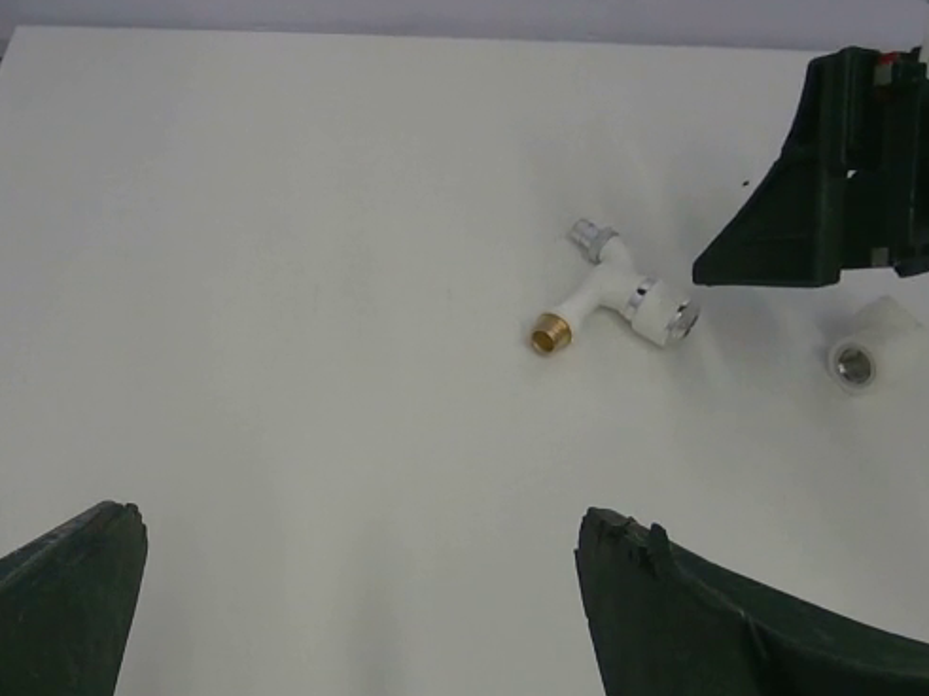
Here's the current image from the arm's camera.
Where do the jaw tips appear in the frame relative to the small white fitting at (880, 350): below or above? In the frame, the jaw tips are below the small white fitting at (880, 350).
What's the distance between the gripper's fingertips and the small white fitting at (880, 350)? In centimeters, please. The Euclidean distance from the gripper fingertips to the small white fitting at (880, 350) is 41.3 cm.
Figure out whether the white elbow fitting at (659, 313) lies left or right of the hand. Horizontally, the white elbow fitting at (659, 313) is offset from the gripper to the right.
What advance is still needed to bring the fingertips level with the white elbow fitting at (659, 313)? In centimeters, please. Depth-wise, along the approach, the white elbow fitting at (659, 313) lies in front of the fingers by 26.0 cm.
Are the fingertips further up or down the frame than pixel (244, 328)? The fingertips are further down in the frame.
